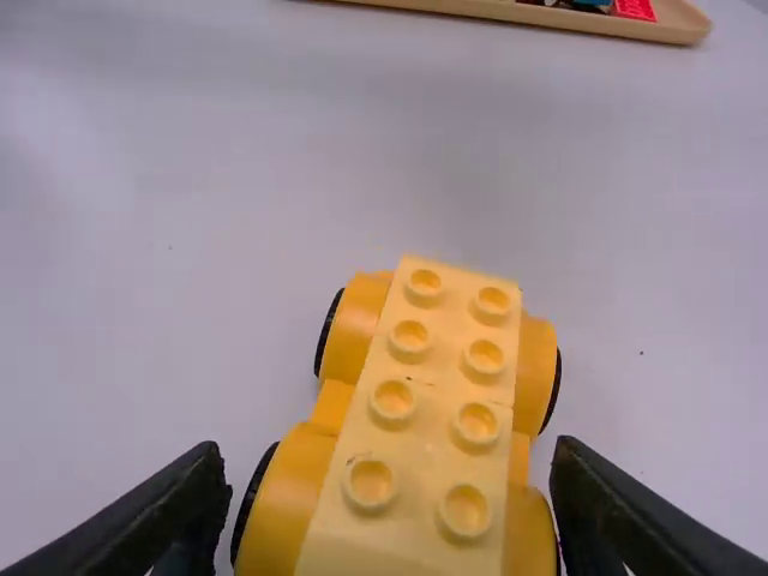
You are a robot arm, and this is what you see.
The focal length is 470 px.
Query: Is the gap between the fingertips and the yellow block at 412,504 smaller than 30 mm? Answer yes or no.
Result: yes
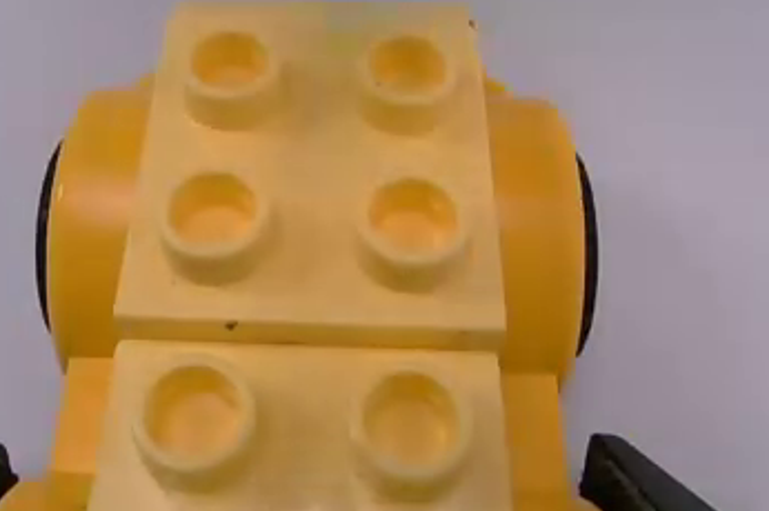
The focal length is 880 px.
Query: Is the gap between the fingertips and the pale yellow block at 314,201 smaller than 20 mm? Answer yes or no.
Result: no
